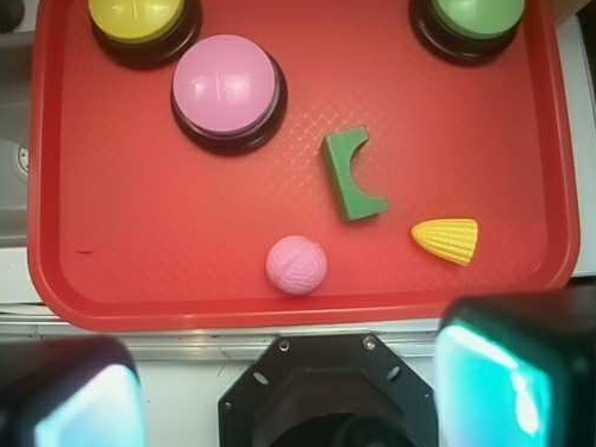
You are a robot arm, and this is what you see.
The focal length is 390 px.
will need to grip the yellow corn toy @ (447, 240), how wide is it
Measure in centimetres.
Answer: 2.9 cm
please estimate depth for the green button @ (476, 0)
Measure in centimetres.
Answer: 27.8 cm
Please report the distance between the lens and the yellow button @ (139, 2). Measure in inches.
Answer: 10.5 in
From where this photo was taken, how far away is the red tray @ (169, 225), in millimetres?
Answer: 290 mm
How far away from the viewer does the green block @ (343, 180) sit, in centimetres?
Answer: 26.9 cm
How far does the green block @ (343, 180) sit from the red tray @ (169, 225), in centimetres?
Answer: 13.1 cm
